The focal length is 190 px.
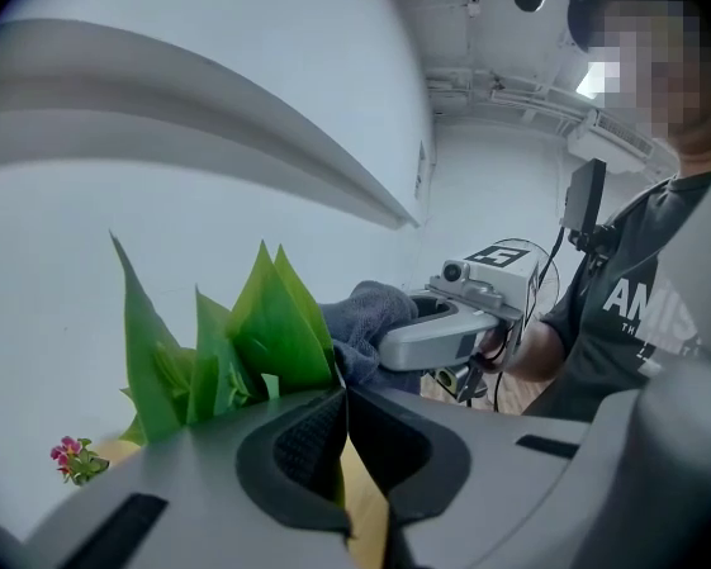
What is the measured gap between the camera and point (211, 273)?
42.6 centimetres

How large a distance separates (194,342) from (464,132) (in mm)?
3528

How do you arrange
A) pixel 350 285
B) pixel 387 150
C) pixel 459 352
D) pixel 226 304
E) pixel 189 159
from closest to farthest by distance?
pixel 459 352, pixel 189 159, pixel 226 304, pixel 387 150, pixel 350 285

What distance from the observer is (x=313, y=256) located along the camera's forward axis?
0.821 metres

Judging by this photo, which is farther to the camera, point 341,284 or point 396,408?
point 341,284

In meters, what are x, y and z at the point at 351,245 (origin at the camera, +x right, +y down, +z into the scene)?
(-0.021, -0.233, 1.112)

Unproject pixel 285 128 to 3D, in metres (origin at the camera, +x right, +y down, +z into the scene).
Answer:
(-0.186, -0.436, 0.426)

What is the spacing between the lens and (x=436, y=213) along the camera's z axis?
7.917 feet

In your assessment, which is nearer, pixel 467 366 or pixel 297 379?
pixel 297 379

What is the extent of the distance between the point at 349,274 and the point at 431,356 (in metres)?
1.070

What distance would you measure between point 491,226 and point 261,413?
285.2 centimetres

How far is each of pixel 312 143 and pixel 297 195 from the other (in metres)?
0.188

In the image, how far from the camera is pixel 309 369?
99mm

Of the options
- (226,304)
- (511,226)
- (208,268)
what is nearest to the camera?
(208,268)

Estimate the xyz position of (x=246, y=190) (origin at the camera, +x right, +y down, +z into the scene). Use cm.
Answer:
(-30.2, -26.8, 45.9)

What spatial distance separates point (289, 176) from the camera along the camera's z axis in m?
0.580

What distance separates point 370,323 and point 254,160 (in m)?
0.581

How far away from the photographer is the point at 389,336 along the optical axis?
120mm

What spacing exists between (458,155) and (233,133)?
9.516 feet

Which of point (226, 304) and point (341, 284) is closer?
point (226, 304)

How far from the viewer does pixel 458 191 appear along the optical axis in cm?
226.8

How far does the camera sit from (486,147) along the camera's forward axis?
80.21 inches

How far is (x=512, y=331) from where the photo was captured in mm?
141
